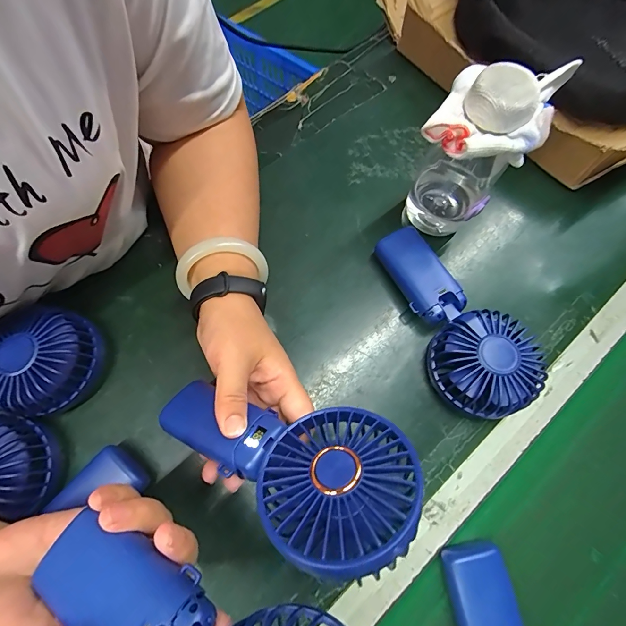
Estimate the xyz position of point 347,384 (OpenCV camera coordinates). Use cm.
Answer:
(3.1, 6.4, 31.9)

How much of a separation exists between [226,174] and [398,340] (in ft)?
0.700

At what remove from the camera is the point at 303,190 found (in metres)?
0.377

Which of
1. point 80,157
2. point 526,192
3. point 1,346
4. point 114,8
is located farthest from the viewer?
point 526,192

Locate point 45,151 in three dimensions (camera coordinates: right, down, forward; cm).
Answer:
(-14.2, -8.6, 18.9)

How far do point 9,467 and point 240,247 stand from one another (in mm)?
230

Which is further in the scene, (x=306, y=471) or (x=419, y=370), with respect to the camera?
(x=419, y=370)

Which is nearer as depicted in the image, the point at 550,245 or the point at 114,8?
the point at 114,8

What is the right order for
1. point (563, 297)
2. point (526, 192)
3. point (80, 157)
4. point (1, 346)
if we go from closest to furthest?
point (80, 157) < point (1, 346) < point (563, 297) < point (526, 192)

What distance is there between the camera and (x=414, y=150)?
1.301 ft

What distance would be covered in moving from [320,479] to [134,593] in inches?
3.93

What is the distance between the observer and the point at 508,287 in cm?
35.1

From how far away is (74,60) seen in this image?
0.595 ft

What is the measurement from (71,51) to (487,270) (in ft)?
1.181

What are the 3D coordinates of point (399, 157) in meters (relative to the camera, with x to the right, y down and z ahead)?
(0.095, -0.172, 0.394)

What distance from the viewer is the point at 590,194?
1.263 feet

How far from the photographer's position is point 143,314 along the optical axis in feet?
1.093

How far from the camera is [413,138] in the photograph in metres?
0.399

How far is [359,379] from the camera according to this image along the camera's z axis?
1.050 feet

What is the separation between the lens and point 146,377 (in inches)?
12.45

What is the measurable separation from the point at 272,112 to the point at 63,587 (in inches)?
17.36

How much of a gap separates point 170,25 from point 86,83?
65 millimetres
